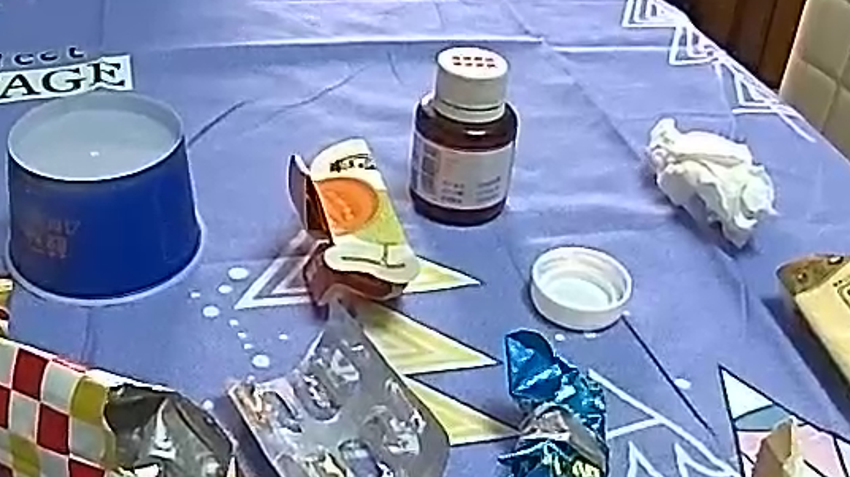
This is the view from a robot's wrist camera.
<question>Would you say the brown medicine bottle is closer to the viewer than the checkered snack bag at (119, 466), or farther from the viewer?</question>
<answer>farther</answer>
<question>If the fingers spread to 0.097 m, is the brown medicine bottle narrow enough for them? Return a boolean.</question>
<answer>true</answer>
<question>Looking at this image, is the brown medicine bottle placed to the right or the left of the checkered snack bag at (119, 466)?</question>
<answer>right</answer>
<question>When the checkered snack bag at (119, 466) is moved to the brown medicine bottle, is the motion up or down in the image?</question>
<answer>up</answer>
